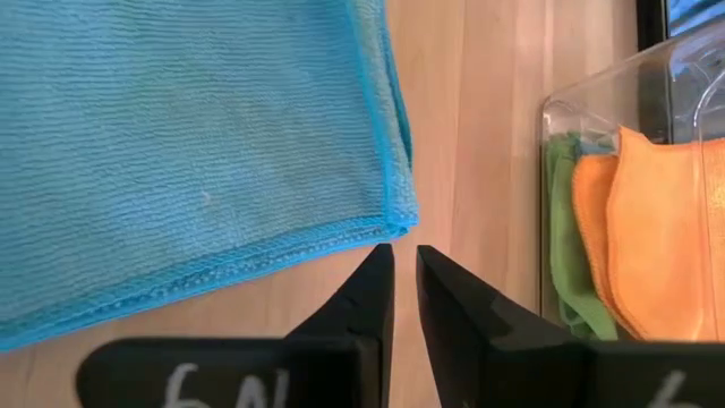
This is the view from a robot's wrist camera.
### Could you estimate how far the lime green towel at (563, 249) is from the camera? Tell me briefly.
Estimated at 9.2 inches.

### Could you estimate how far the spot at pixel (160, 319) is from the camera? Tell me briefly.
Estimated at 4.6 inches.

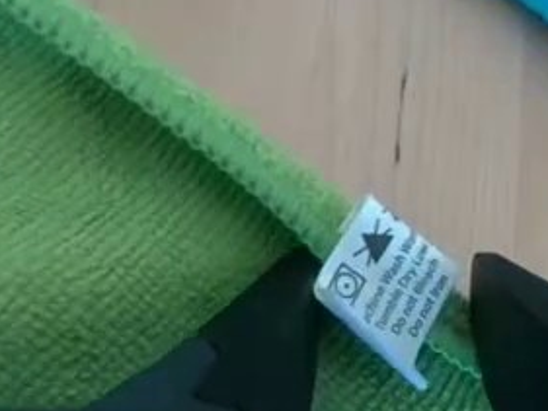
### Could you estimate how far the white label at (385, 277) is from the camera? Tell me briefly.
Estimated at 3.9 inches.

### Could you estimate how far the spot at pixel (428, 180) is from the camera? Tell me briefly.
Estimated at 4.7 inches.

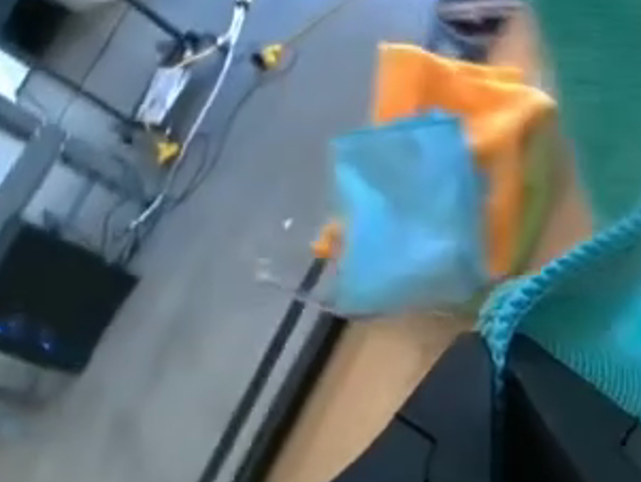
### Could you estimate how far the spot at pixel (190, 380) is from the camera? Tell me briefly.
Estimated at 97.3 inches.

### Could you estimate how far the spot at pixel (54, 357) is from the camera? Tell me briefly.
Estimated at 119.9 inches.

